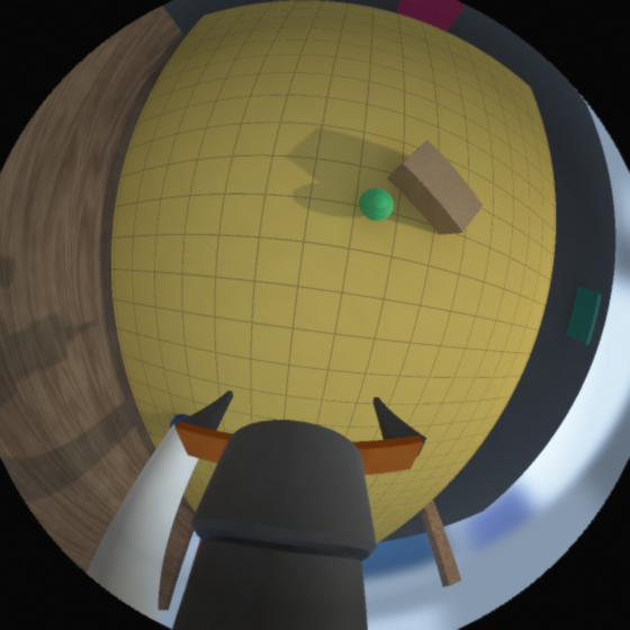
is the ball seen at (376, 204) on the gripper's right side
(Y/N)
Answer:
Y
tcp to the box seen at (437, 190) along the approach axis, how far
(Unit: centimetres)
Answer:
8.9 cm
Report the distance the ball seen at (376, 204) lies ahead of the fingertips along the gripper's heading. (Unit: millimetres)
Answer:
105 mm
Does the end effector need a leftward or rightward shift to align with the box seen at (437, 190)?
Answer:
right
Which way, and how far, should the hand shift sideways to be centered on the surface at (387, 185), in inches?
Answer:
3.8 in right
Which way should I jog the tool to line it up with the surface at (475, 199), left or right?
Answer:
right
